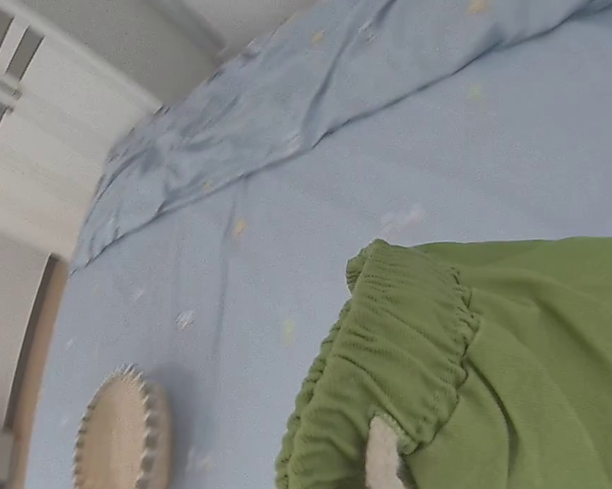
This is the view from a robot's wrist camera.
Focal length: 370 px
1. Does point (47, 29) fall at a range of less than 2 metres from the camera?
Yep
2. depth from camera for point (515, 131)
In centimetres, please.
40.8 centimetres, roughly.
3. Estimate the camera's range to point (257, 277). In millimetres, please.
The depth is 552 millimetres.
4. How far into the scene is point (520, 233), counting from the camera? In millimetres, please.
I'd say 349 millimetres.
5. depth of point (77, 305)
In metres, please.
1.009 metres or so.
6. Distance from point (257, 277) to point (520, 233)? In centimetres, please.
36.1 centimetres
